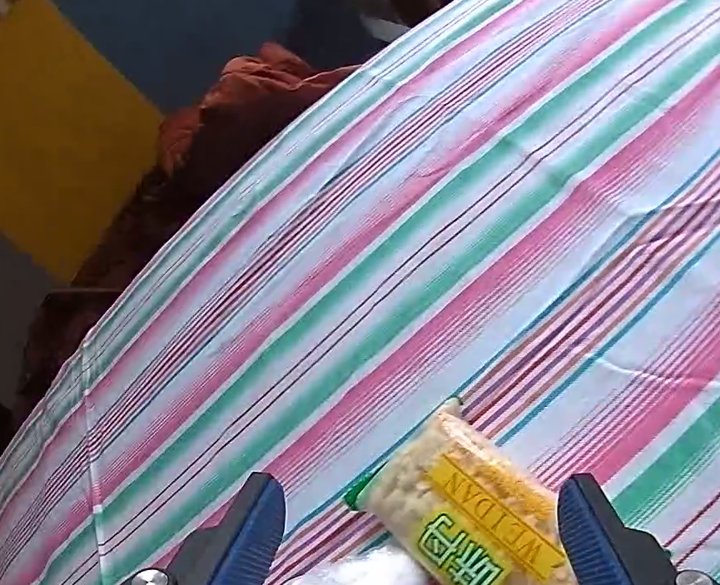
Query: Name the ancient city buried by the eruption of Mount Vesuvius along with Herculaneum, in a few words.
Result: Pompeii
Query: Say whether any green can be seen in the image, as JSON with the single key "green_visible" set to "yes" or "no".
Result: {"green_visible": "yes"}
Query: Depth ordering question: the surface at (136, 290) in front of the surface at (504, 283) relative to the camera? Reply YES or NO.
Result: NO
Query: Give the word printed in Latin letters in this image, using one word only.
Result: WEIDAN
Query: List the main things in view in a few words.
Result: food packet, striped cloth, gripper jaws
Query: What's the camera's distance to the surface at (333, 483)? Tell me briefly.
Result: It's roughly 8.6 inches from the lens.
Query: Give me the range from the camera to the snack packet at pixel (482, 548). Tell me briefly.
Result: Somewhere near 5.8 inches.
